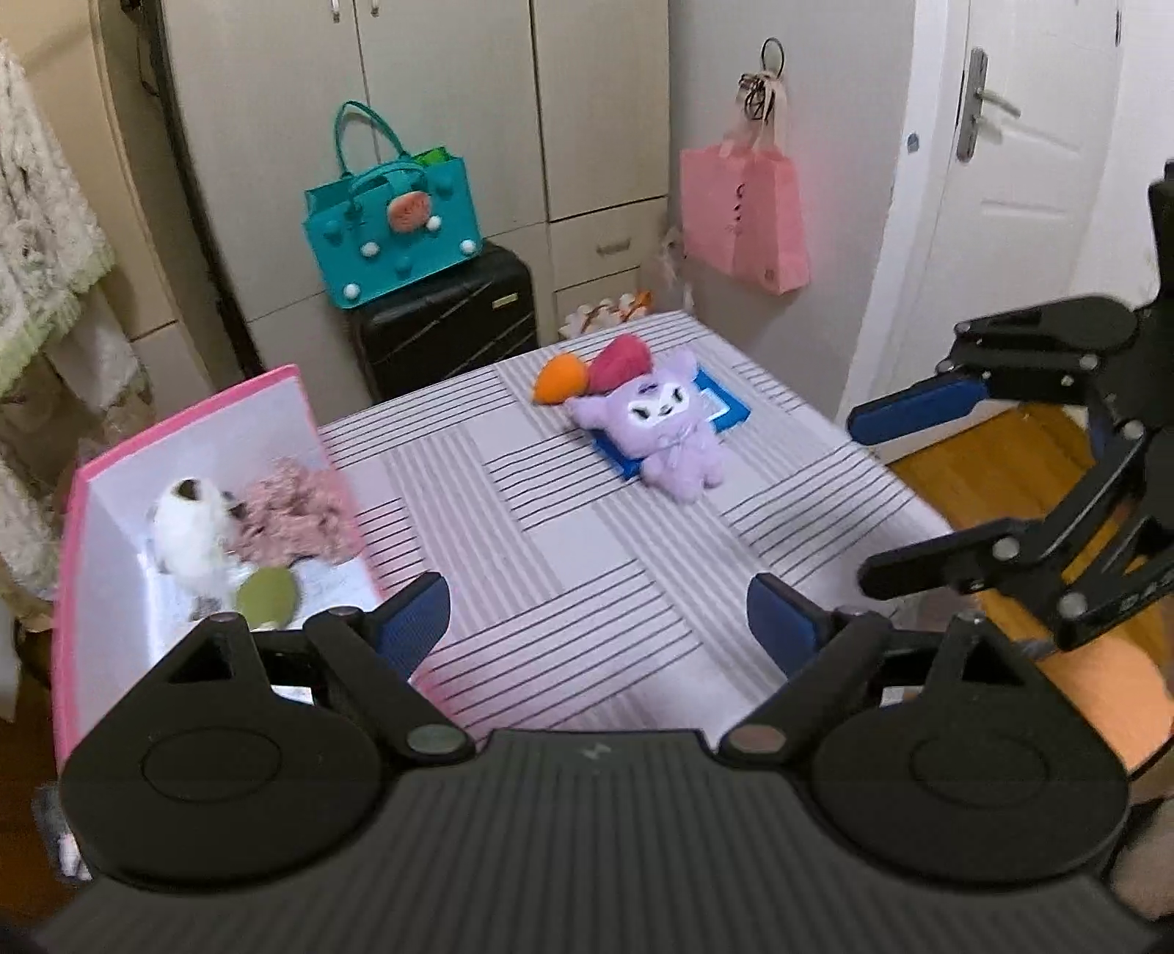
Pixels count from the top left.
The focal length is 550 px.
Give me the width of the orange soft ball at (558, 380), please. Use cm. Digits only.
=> 4.4
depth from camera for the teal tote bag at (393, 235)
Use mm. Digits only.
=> 855
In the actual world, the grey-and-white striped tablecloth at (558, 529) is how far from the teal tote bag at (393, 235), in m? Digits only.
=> 0.713
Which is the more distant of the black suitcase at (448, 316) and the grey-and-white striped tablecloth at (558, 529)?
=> black suitcase
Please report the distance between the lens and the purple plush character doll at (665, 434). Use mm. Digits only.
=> 391
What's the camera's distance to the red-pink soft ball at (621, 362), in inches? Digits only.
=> 17.8
